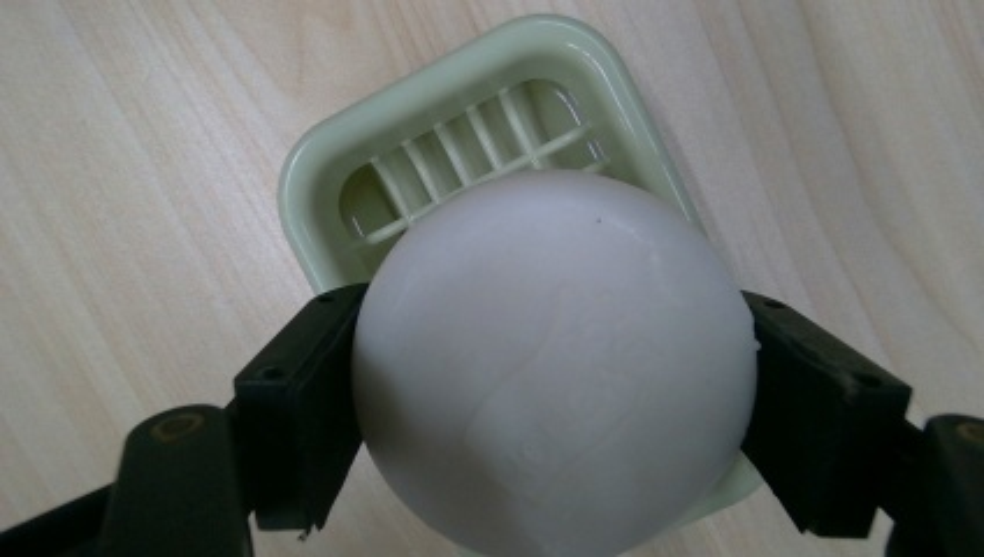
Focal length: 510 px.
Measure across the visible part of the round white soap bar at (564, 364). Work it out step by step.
True size ≈ 6.2 cm
Edges: (353, 364), (753, 364)
Size in the image = 753 − 353 = 400 px
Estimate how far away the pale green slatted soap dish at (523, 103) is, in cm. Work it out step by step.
True size ≈ 8.2 cm
Edges: (282, 179), (645, 116)
Size in the image = √((645 − 282)² + (179 − 116)²) = 368 px
Distance from the camera = focal length × true size ÷ size in the image = 510 × 8.2 ÷ 368 = 11.4 cm
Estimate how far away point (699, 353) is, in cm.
7.3
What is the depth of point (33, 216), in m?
0.150
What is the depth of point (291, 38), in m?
0.142
